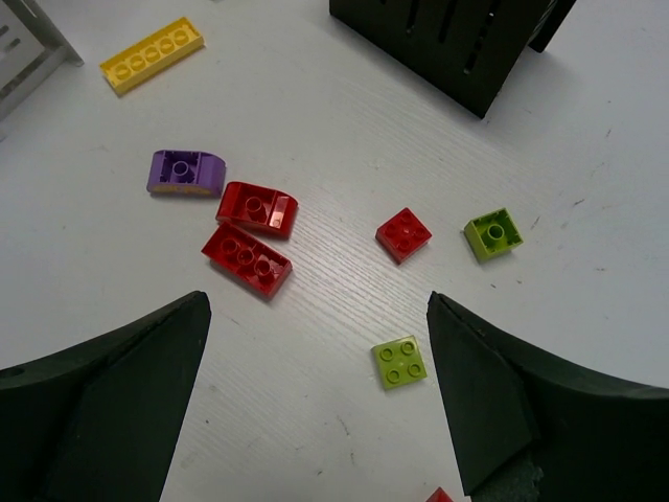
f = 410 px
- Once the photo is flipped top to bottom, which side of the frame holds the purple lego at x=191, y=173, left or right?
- left
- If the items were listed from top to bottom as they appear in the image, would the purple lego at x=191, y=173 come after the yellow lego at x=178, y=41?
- yes
